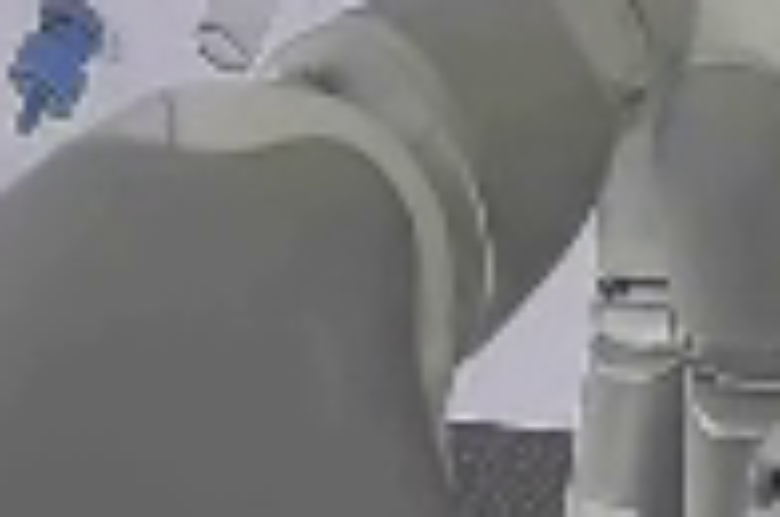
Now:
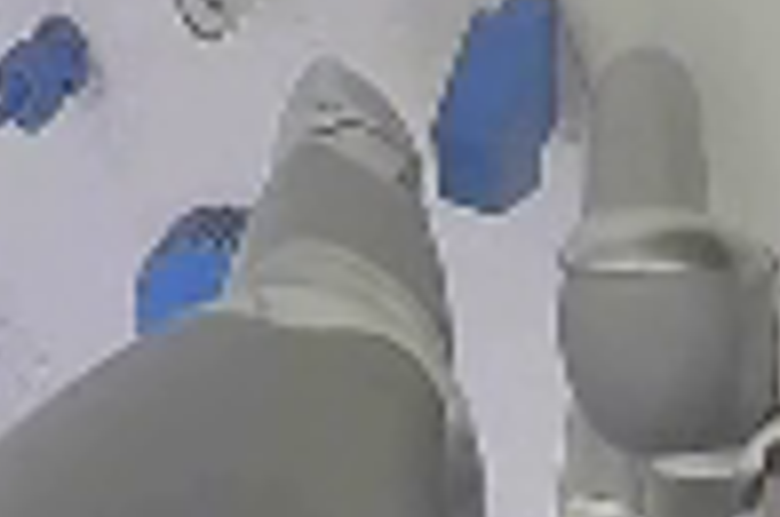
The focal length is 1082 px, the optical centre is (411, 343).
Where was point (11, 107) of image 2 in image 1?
[35, 102]
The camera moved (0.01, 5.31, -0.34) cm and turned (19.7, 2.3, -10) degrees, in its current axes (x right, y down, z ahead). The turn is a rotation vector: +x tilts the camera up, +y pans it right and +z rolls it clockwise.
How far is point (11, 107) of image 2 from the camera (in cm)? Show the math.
In image 1: (35, 102)
Lens distortion: too large to triangulate
Estimated depth ≈ 19.0 cm
